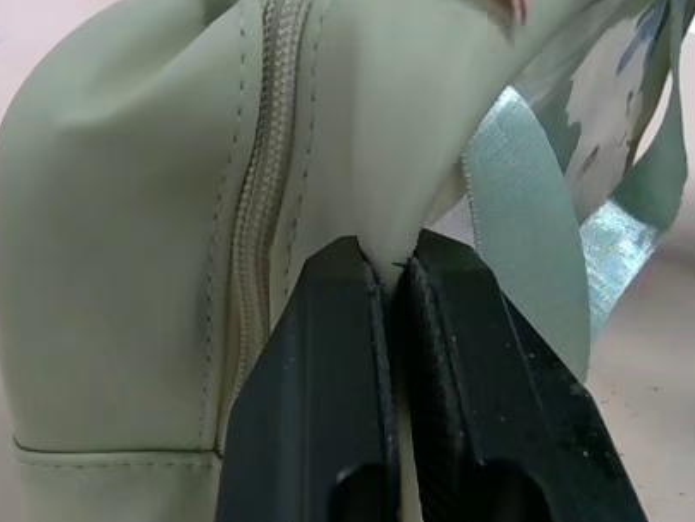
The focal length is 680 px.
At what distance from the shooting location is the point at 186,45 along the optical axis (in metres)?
0.109

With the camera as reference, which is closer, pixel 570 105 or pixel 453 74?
pixel 453 74

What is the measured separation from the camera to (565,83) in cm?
14.3

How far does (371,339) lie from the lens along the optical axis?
0.231 feet

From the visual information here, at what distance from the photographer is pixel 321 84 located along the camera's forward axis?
9.8cm

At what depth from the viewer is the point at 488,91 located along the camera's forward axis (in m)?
0.096

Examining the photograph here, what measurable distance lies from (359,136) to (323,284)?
25 mm

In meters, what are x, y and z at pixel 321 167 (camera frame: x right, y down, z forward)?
(-0.004, -0.014, 0.102)

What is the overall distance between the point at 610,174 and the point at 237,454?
0.191 metres

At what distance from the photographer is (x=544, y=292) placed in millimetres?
126

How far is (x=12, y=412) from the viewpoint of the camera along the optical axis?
12.8 centimetres

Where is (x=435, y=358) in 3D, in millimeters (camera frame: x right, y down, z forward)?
(9, 10, 70)

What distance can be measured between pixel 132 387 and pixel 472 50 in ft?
0.272

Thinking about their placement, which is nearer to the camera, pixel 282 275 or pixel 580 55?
pixel 282 275

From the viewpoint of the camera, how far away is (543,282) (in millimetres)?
125

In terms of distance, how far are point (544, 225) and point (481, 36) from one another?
39 mm

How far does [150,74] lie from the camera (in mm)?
107

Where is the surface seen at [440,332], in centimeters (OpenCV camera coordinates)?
(1.0, 0.7, 7.2)

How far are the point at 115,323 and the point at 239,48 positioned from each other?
0.173 ft

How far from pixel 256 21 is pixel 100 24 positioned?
0.098 feet

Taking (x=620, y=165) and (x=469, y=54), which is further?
(x=620, y=165)

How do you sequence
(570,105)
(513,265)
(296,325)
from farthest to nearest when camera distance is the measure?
1. (570,105)
2. (513,265)
3. (296,325)

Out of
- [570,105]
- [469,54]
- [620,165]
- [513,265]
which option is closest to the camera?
[469,54]
